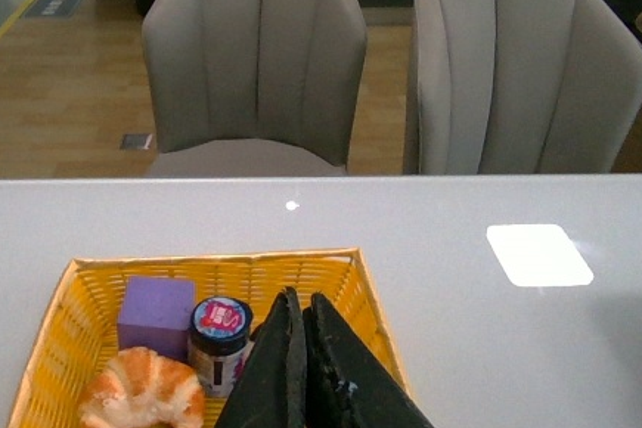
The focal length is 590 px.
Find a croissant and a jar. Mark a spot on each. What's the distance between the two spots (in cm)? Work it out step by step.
Croissant: at (145, 387), depth ≈ 44.2 cm
Jar: at (220, 321), depth ≈ 44.8 cm
Gap in the image plane ≈ 7.5 cm
Depth gap = 44.8 - 44.2 = 0.6 cm
Total distance = sqrt(gap in the image plane^2 + depth gap^2) = sqrt(7.5^2 + 0.6^2) = 7.5 cm
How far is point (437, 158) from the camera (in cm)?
107.8
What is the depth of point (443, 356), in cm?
53.8
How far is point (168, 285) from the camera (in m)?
0.507
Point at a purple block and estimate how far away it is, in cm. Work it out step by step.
Location: (158, 304)
Opposite edges: (151, 347), (160, 277)
Size in pixels = sqrt((160 - 151)^2 + (347 - 277)^2) = 71 px
Real size ≈ 6.2 cm
Depth = focal length * real size / size in pixels = 590 * 6.2 / 71 = 51.5 cm
